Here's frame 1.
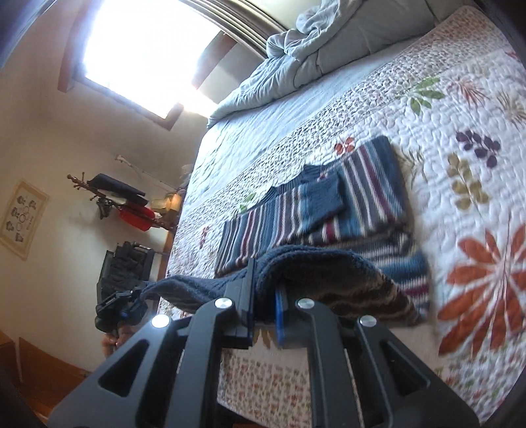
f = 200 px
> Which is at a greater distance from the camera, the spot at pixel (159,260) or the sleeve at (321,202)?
spot at pixel (159,260)
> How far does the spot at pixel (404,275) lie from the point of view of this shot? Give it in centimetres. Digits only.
20.9
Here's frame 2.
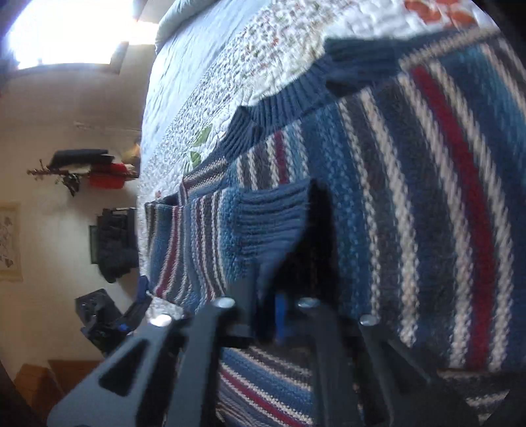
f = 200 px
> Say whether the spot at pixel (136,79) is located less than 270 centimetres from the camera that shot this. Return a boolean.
True
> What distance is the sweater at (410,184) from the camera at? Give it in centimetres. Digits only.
7.7
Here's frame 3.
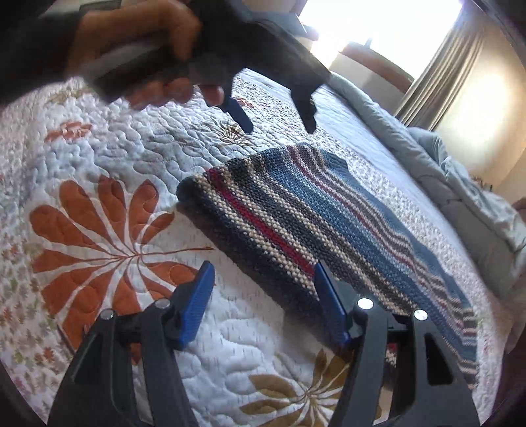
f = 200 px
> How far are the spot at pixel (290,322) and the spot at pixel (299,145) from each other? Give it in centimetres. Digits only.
22.4
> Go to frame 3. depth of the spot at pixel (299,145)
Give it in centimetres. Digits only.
26.9
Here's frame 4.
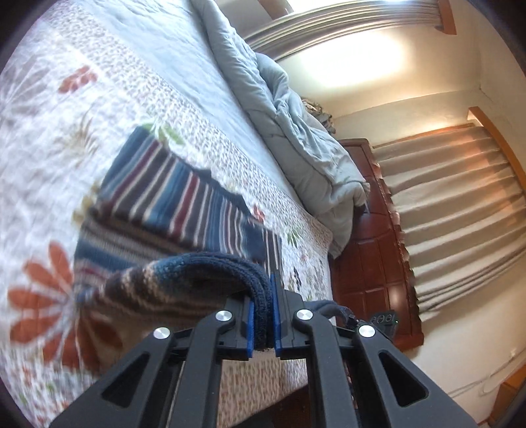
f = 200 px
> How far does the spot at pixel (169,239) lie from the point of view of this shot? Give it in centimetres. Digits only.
30.1
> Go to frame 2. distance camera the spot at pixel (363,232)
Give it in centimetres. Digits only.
9.7
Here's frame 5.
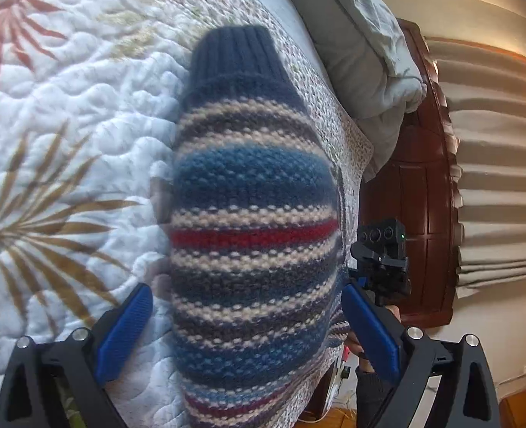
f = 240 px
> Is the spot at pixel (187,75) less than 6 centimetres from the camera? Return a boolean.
False
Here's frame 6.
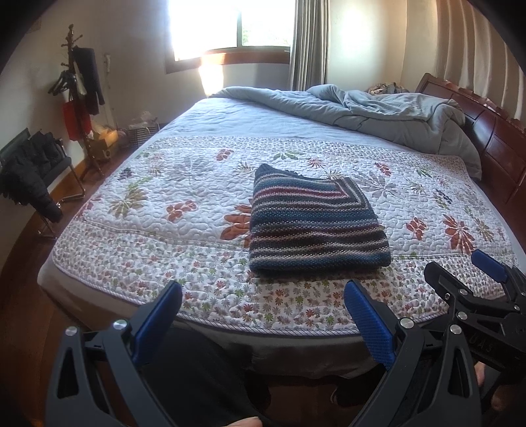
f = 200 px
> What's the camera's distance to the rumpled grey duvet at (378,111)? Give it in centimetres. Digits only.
87.4
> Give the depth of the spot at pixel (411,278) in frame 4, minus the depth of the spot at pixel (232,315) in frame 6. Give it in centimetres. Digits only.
75.0
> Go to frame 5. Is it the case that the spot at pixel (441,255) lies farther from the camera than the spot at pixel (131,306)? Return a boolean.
True
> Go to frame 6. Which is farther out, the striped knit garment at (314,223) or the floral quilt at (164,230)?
floral quilt
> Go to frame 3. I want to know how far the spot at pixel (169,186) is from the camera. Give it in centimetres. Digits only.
18.4
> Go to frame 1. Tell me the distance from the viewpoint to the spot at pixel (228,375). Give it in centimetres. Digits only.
36.6
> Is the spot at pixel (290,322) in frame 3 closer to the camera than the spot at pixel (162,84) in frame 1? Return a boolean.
True
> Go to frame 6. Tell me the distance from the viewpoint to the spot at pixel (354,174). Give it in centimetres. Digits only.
61.1
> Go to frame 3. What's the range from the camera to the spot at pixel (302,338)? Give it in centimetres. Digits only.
14.0
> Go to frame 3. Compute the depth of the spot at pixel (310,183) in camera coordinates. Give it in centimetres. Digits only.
23.4
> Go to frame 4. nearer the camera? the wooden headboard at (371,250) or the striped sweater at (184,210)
striped sweater
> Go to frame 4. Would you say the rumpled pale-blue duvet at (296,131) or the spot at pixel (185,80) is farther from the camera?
rumpled pale-blue duvet at (296,131)
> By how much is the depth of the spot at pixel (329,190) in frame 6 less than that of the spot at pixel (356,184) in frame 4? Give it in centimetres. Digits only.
70.6
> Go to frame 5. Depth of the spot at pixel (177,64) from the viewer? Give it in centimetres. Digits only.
12.0
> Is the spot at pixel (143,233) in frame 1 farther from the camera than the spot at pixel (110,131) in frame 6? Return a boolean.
True
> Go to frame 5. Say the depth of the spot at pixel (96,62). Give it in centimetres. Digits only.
7.3
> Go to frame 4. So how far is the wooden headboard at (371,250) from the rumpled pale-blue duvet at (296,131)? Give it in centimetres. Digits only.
92.2
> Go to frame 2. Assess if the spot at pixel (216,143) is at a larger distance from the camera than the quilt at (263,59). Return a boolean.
True
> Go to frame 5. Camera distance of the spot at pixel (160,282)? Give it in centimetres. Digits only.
10.5
